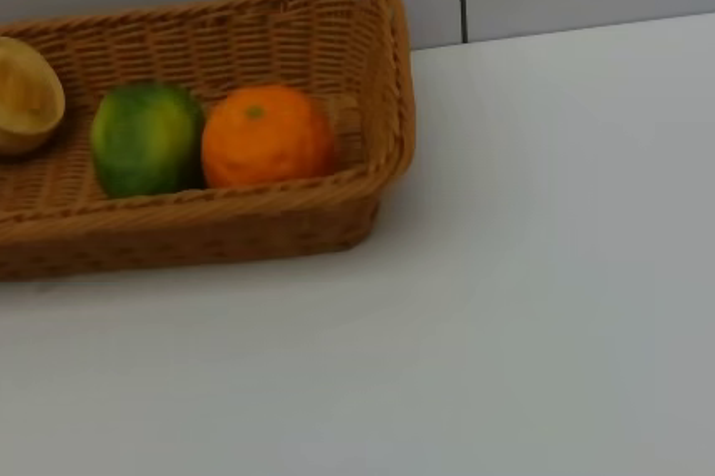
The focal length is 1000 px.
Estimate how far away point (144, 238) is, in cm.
53.1
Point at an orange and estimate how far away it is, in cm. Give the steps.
Position in the image: (269, 134)
Opposite edges: (202, 142), (329, 126)
Size in the image = sqrt((329 - 202)**2 + (142 - 126)**2) = 128 px
Physical size ~ 6.9 cm
Distance = focal length * physical size / size in the image = 1000 * 6.9 / 128 = 53.9 cm
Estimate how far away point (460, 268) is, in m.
0.535
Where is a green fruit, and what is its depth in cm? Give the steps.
Position in the image: (146, 132)
Opposite edges: (90, 144), (200, 133)
Size in the image = sqrt((200 - 90)**2 + (144 - 133)**2) = 111 px
Physical size ~ 6.0 cm
Distance = focal length * physical size / size in the image = 1000 * 6.0 / 111 = 54.1 cm
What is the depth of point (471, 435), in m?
0.461
